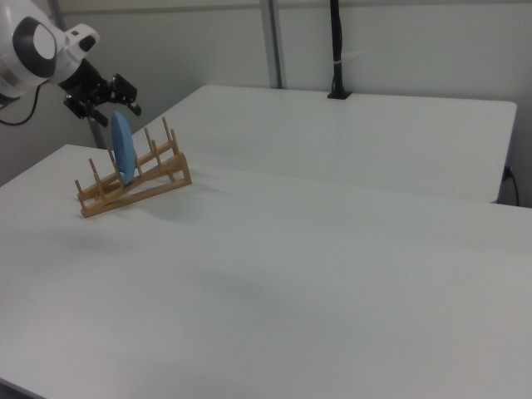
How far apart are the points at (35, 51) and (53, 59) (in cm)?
3.7
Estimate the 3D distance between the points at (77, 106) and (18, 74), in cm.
25.7
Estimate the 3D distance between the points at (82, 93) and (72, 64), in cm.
6.8
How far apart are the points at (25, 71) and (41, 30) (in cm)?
8.1
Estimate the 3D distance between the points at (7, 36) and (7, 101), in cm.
11.4
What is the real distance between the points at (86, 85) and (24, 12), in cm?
17.6
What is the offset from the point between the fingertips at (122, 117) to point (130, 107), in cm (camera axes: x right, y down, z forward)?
3.1, -1.4, -4.5
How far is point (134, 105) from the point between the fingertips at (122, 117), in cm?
6.0
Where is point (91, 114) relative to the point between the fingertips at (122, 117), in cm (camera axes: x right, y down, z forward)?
-6.1, -0.3, -2.8
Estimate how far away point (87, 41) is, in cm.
96.6
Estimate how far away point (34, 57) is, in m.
0.828
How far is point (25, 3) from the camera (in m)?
0.872
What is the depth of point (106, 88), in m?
1.035
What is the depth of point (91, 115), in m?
1.106
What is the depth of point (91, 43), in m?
0.973
